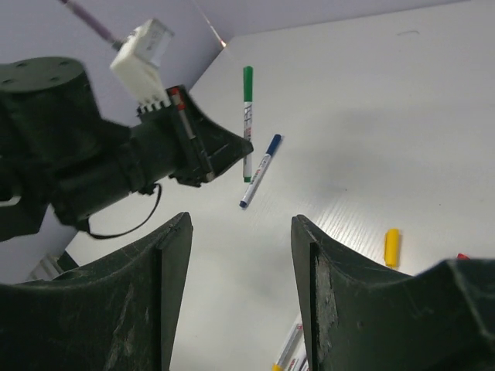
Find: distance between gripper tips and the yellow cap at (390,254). 0.236 meters
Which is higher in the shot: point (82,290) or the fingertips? the fingertips
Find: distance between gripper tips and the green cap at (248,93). 0.235 meters
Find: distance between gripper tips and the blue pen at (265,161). 0.356 meters
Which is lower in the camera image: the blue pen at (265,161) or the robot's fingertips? the robot's fingertips
